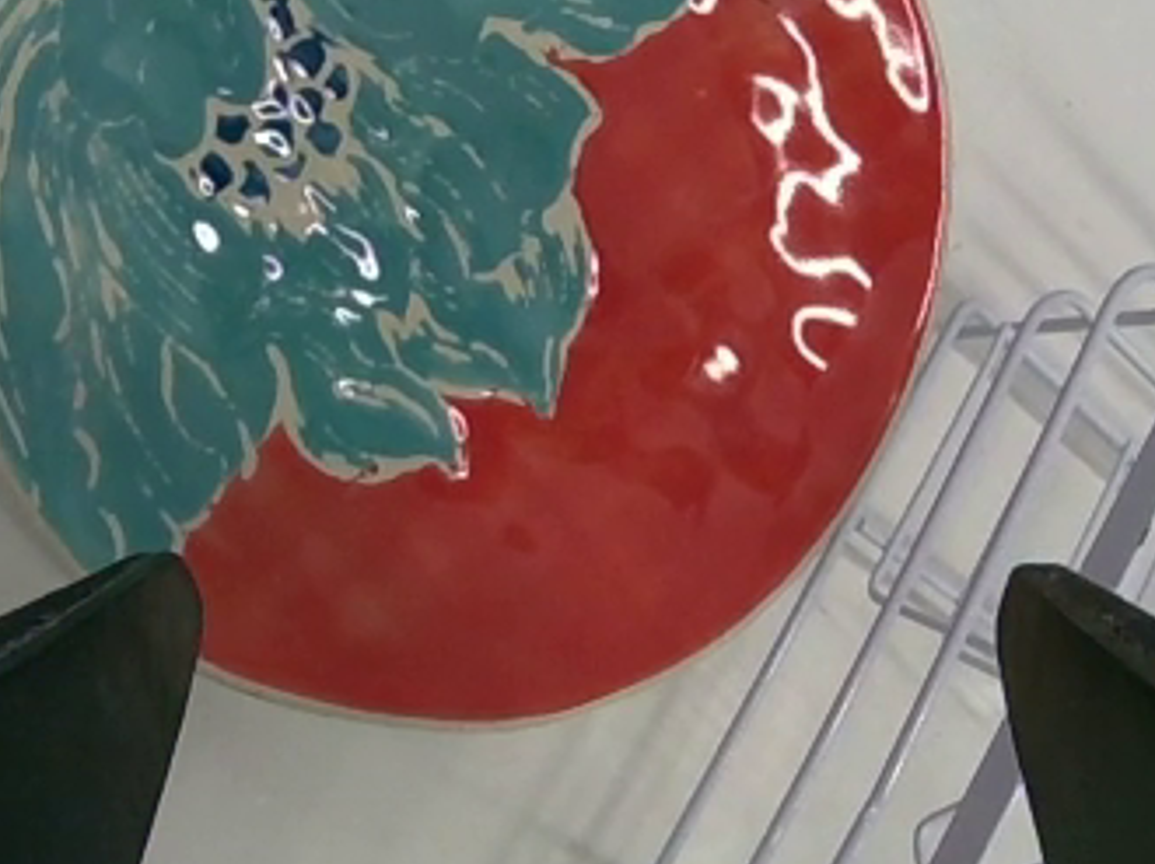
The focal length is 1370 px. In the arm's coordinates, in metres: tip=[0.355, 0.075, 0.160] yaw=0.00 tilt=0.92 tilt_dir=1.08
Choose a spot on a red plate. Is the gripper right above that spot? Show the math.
Red plate: pixel (435, 162)
Going straight down, the gripper lands at: (259, 457)
Gap right in the image ≈ 0.036 m
Gap up in the image ≈ 0.056 m
Image right, in the arm's axes = (cos(yaw), sin(yaw)) = (cos(0.00), sin(0.00)) = (1.000, 0.000)
Image up, in the arm's axes = (-sin(yaw), cos(yaw)) = (0.000, 1.000)
Move = gap right · image right + gap up · image up = 0.036 · (1.000, 0.000) + 0.056 · (0.000, 1.000) = (0.036, 0.056) m
New position = tip + move = (0.355, 0.075) + (0.036, 0.056) = (0.391, 0.131) m
Length of the move = √(0.036² + 0.056²) = 0.067 m
Lined up (within 0.02 m)? 0.067 ≥ 0.02, so no
